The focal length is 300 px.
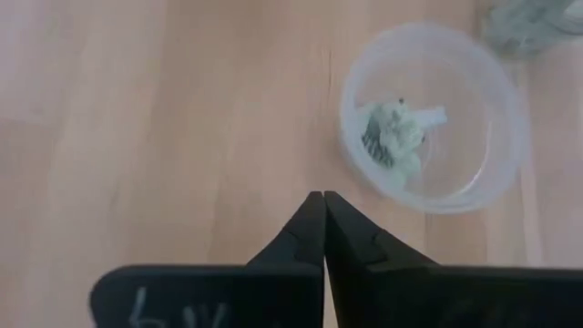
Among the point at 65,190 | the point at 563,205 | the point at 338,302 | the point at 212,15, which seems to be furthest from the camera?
the point at 563,205

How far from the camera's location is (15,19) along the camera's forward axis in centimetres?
17.6

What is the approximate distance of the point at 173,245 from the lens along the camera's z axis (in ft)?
0.562

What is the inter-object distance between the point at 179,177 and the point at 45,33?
120 mm

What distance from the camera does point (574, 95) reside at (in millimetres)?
245

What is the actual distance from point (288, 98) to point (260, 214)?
78mm

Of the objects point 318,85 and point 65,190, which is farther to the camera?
point 318,85

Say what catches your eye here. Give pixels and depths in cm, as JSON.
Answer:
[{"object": "wide whitish cup", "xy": [433, 115], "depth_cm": 20.8}]

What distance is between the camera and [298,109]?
199mm

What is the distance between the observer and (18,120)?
0.167 metres

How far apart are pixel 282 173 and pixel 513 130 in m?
0.135

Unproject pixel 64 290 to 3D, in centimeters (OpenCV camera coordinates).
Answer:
(-12.2, 6.8, 15.8)

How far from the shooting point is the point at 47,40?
17.7 cm

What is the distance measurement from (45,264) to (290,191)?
140 mm

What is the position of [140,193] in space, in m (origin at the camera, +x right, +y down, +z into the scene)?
(-0.087, 0.017, 0.172)

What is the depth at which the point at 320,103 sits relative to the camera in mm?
202

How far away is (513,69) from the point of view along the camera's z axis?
0.781ft

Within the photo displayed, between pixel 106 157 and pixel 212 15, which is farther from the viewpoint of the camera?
pixel 212 15
